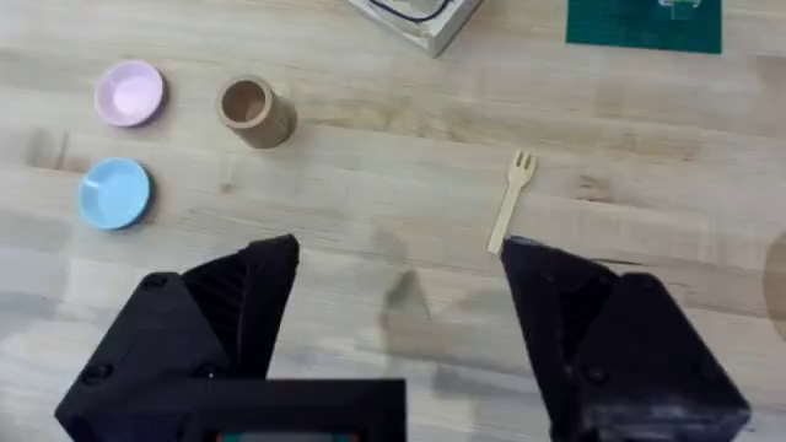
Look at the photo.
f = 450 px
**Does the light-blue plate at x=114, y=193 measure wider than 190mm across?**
No

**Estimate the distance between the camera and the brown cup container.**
474mm

